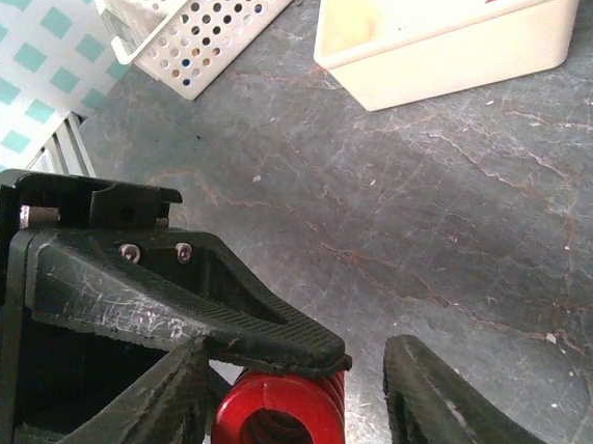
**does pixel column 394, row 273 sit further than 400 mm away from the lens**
nope

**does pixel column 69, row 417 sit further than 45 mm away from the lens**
yep

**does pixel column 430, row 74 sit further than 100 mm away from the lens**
yep

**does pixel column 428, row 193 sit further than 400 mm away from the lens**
nope

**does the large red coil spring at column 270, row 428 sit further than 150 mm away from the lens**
nope

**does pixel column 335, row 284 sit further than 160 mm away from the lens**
yep

